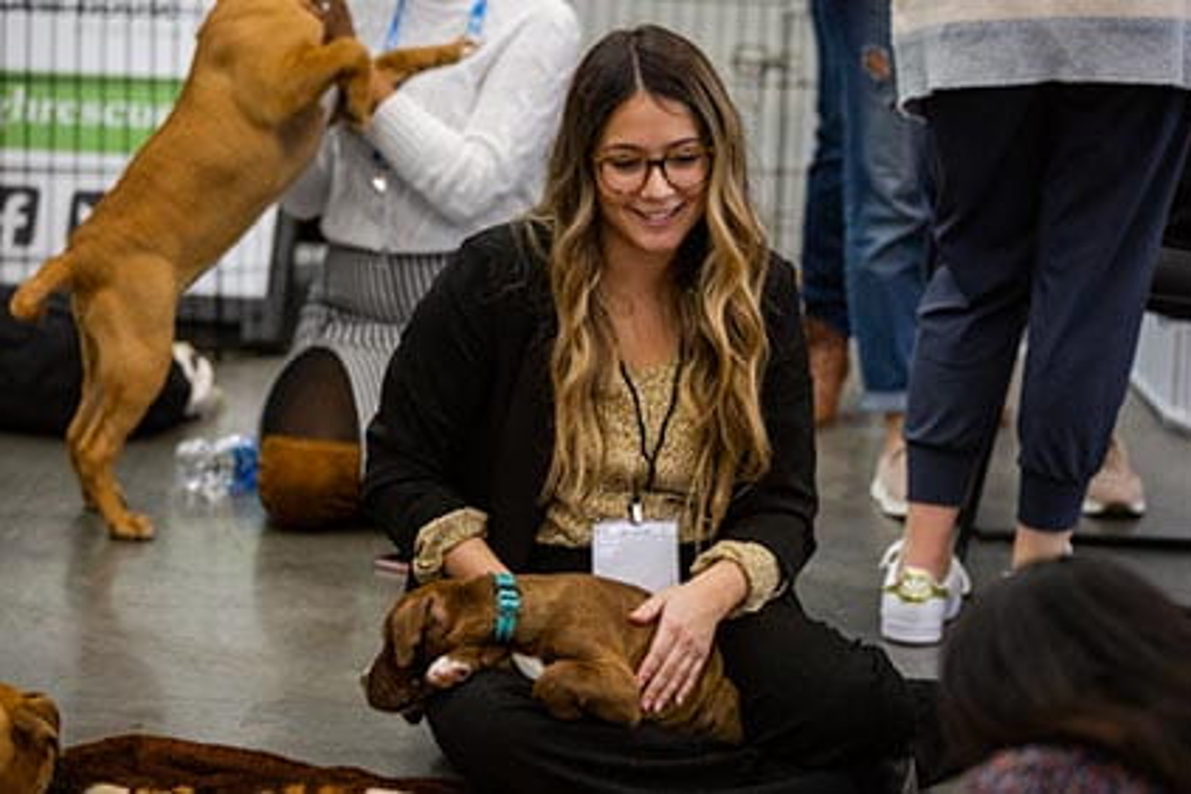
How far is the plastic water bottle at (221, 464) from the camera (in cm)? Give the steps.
Edge pixels: (176, 468), (257, 468)
True span ≈ 15.8 cm
Span in pixels = 257 - 176 = 81 px
Focal length ≈ 2540 px
Depth = focal length × true span / span in pixels = 2540 × 15.8 / 81 = 495.5 cm
